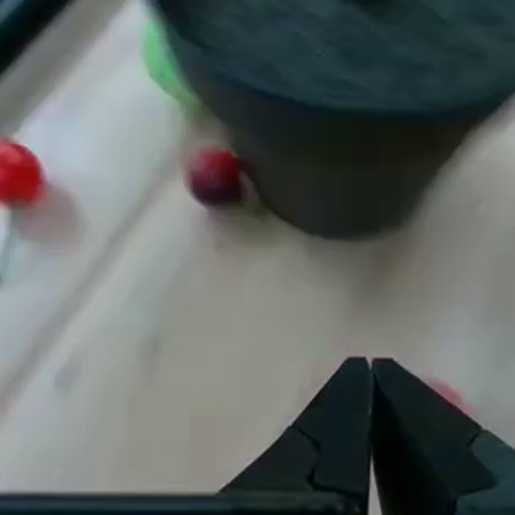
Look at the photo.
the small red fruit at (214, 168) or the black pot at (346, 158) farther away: the small red fruit
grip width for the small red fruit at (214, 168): 0.8 in
